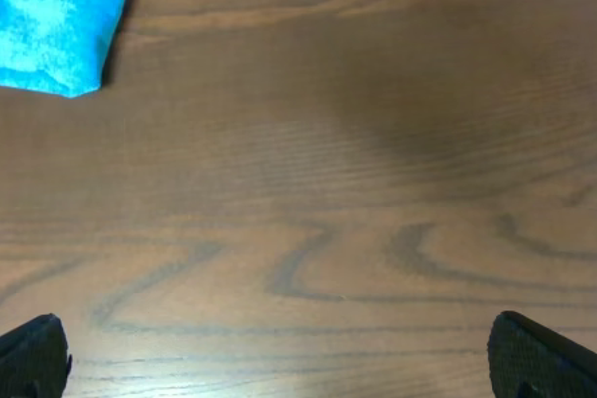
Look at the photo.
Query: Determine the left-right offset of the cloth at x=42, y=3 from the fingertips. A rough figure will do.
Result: Compared with the fingertips, the cloth sits off to the side by 18 cm to the left.
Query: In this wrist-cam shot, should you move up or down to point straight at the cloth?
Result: Pointing the TCP at the cloth means moving it in the image up.
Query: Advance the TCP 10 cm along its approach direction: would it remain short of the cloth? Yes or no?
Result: yes
